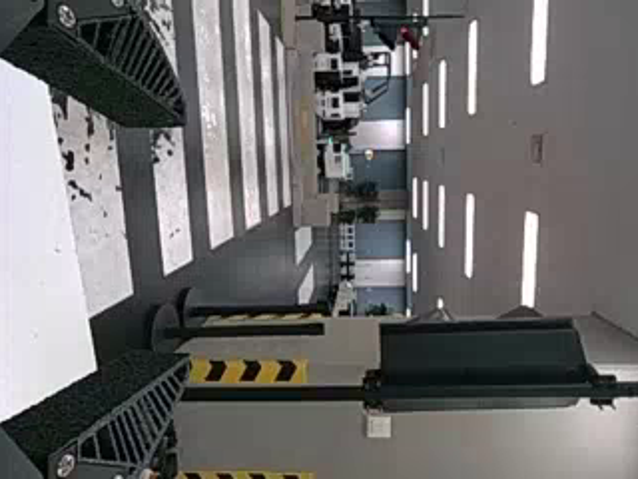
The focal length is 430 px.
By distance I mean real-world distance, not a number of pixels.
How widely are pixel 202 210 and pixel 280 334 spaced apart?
45.76 inches

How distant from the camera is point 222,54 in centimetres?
347.7

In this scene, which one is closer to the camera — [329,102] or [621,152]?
[621,152]

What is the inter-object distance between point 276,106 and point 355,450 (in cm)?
427.5

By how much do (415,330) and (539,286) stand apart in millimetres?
2770

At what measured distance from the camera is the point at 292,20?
5.988 m

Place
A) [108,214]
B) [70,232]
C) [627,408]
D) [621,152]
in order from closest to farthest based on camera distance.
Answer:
[70,232] < [108,214] < [627,408] < [621,152]

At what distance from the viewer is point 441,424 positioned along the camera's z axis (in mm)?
2258

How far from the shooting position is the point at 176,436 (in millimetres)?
2376

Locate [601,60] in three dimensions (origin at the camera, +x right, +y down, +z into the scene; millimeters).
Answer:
(1866, -1184, 2718)

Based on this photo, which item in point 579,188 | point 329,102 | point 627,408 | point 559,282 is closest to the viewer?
point 627,408

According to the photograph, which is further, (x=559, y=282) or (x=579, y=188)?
(x=559, y=282)

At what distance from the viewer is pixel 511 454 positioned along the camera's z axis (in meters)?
2.242

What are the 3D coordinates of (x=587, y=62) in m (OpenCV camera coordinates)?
(1.882, -1.242, 2.892)

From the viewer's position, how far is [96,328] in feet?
6.063

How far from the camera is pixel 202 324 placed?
2.877 m

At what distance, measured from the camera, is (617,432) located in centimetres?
217.7

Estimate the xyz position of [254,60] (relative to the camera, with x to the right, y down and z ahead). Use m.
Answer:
(-0.656, -1.827, 4.457)

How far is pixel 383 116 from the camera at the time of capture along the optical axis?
43.809 ft

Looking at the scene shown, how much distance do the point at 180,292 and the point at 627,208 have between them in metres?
2.736

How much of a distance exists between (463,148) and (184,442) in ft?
18.814

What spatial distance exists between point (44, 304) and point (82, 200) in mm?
1411

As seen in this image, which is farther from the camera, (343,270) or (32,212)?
(343,270)
